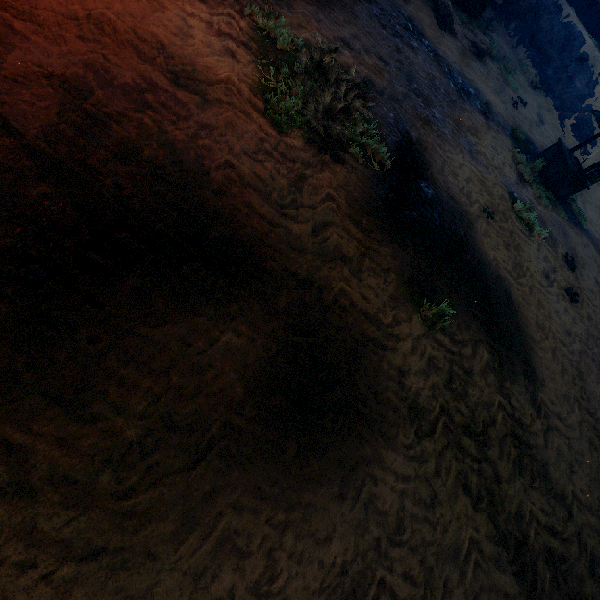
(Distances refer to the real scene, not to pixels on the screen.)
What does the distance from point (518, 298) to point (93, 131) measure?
7389 millimetres

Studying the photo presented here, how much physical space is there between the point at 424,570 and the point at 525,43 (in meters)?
24.3

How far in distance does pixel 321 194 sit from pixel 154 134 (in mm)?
2056

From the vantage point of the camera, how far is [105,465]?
6.81 feet

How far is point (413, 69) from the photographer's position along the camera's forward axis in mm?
7768

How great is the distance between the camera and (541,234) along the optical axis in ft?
26.6

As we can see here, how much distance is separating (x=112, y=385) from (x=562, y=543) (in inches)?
240

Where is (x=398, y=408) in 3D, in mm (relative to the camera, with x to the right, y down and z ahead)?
(1135, 1246, 3561)

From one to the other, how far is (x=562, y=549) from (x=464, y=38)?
1511cm

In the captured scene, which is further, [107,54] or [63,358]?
[107,54]

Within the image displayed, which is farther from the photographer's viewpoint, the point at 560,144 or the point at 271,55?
the point at 560,144

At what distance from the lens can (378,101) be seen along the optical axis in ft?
19.4

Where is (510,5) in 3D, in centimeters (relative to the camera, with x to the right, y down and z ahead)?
(1164, -1635, 1699)

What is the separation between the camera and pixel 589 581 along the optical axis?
4.35 m

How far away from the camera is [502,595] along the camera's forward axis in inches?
136

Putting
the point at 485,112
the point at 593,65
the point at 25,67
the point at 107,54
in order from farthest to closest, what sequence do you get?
1. the point at 593,65
2. the point at 485,112
3. the point at 107,54
4. the point at 25,67

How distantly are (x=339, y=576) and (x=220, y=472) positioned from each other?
4.48 ft

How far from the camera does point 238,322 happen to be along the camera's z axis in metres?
2.92

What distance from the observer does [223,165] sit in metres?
3.47

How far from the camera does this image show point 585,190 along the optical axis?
1379 cm

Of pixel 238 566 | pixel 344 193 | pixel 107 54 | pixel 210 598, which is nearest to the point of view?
pixel 210 598

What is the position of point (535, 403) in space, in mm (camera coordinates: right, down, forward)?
(3982, 1750, 5241)

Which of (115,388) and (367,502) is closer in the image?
(115,388)
